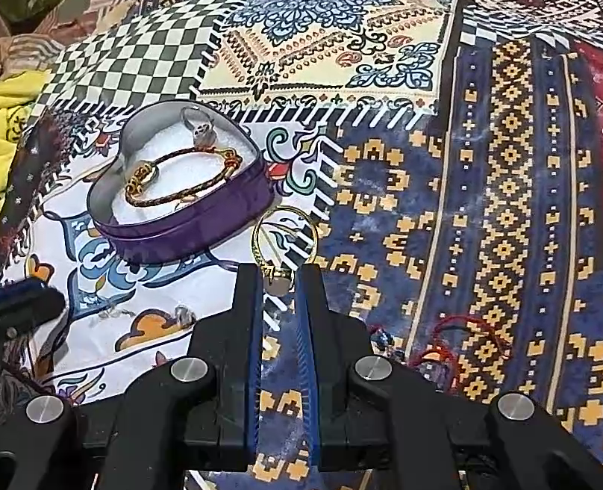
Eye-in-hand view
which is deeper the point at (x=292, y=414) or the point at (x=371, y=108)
The point at (x=371, y=108)
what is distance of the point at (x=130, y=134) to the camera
27 centimeters
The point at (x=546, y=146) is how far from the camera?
22 centimeters
